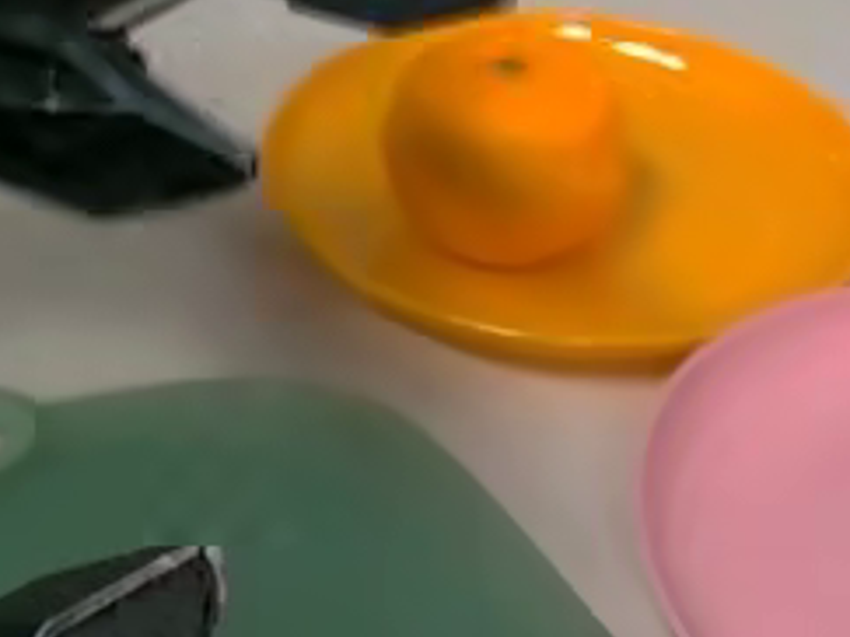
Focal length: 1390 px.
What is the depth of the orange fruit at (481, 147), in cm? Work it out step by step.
True size ≈ 7.1 cm
Opposite edges: (383, 147), (627, 147)
Size in the image = 627 - 383 = 244 px
Depth = focal length * true size / size in the image = 1390 * 7.1 / 244 = 40.4 cm
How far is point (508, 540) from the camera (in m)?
0.33
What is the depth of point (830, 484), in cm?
35.7
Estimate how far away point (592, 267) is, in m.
0.42
